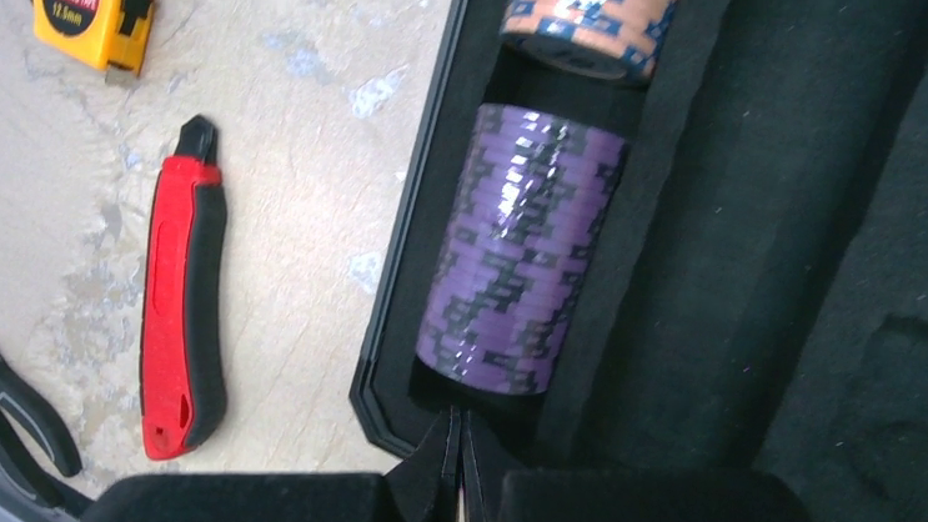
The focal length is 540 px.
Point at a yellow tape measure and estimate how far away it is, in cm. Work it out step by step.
Pixel: (94, 13)
Edges: (34, 26), (149, 26)
Size in the image = 149 - 34 = 115 px
Real size: about 5.6 cm
Depth = focal length * real size / size in the image = 540 * 5.6 / 115 = 26.3 cm
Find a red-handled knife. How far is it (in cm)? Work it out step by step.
Pixel: (181, 375)
Edges: (182, 454), (184, 125)
Size in the image = sqrt((184 - 182)^2 + (454 - 125)^2) = 329 px
Real size: about 15.2 cm
Depth = focal length * real size / size in the image = 540 * 15.2 / 329 = 24.9 cm
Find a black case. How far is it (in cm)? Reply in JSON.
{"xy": [777, 340], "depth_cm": 14.1}
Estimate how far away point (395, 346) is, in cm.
16.4
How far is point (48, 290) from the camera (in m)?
0.306
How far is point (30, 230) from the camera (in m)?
0.306
